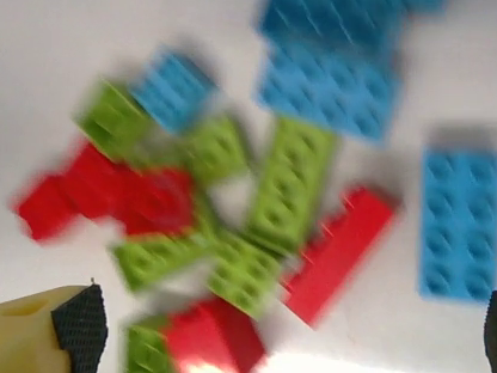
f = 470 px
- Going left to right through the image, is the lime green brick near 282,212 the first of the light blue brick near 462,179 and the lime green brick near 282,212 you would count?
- Yes
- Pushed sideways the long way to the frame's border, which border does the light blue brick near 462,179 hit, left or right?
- Left
